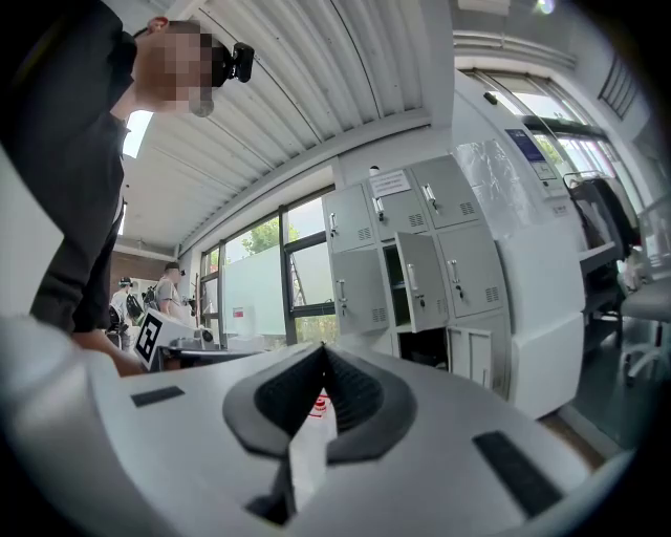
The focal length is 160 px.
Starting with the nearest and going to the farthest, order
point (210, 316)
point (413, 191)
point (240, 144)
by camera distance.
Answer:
point (413, 191) → point (240, 144) → point (210, 316)

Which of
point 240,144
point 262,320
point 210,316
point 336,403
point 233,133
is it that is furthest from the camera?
point 210,316

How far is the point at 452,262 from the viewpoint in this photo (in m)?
0.672

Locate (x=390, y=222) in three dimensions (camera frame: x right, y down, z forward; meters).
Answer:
(0.334, -0.246, 0.828)

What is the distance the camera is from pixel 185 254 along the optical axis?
3.062 metres

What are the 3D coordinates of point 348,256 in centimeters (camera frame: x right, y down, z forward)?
(9.7, -5.8, 82.8)

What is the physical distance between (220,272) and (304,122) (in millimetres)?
2791

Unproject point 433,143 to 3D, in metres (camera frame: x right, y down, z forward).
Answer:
(1.046, -1.257, 1.187)

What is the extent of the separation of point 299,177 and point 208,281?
2900 millimetres

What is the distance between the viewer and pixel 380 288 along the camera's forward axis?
0.798 metres

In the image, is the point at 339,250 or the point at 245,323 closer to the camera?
the point at 339,250

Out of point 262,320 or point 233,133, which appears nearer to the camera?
point 233,133

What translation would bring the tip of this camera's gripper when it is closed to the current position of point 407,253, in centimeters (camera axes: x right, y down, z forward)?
(33.3, -11.3, 52.2)

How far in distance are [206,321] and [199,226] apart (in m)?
1.998

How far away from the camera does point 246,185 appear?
2.018m

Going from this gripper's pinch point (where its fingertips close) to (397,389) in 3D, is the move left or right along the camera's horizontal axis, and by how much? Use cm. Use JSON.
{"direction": "right", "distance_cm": 3.6}

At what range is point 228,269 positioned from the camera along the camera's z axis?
8.609 ft

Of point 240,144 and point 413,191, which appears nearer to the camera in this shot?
point 413,191

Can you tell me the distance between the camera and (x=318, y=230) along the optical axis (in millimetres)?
1940

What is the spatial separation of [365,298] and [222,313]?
282.8 cm

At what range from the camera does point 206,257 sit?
3.131 metres

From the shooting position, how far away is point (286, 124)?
4.225ft

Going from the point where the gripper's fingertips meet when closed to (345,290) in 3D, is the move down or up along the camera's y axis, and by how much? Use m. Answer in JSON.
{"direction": "down", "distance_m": 0.061}

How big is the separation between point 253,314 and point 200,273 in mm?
2662

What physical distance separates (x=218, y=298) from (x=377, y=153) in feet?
10.855

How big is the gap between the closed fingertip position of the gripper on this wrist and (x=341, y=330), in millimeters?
688

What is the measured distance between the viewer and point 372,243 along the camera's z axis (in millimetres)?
863
